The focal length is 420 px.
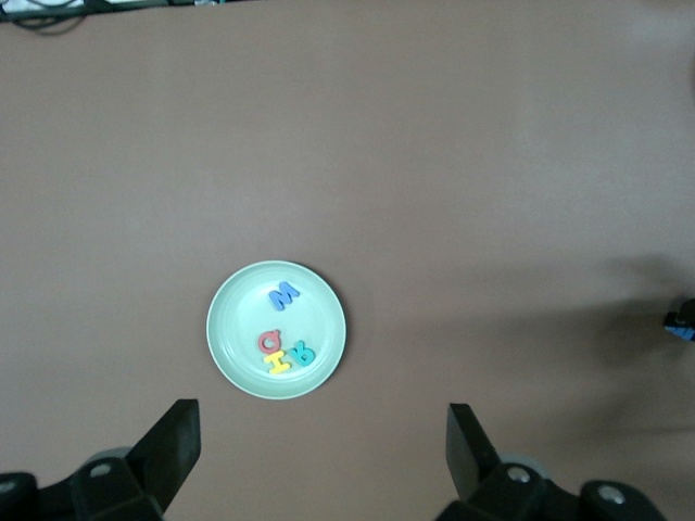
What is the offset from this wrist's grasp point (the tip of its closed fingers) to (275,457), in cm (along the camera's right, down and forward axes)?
(-10.4, 22.9, 46.9)

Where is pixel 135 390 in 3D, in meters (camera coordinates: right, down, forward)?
(-0.326, 0.189, 0.632)

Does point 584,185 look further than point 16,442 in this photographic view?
No

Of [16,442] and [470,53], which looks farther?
[16,442]

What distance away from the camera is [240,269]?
0.62 meters

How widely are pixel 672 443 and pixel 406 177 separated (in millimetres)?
556

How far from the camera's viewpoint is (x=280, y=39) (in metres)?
0.60

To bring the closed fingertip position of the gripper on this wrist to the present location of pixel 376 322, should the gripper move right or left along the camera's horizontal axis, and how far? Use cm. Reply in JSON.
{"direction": "right", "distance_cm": 4.8}

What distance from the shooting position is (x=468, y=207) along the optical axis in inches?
23.89

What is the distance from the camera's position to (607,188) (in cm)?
60.1

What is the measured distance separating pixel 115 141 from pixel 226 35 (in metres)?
0.22

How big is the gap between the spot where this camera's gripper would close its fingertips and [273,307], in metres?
0.47

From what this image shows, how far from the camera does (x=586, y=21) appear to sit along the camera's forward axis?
59.0 cm

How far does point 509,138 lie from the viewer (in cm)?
60.0

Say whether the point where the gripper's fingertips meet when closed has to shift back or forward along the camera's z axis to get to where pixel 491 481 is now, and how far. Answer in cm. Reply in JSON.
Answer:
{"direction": "back", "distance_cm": 6.0}

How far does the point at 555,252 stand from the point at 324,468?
46.9cm

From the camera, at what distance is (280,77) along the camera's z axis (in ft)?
1.98

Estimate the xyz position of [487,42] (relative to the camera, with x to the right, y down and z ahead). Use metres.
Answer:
(0.194, -0.317, 0.595)

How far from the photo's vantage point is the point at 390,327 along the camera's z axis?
0.62 metres

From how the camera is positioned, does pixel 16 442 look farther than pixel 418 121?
Yes

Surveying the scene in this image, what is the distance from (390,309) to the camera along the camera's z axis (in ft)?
2.02

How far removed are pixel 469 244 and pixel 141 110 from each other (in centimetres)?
51.7

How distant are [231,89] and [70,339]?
445mm

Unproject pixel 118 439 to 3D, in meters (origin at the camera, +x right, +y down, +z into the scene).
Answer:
(-0.354, 0.266, 0.637)

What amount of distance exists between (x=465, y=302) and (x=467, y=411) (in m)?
0.49
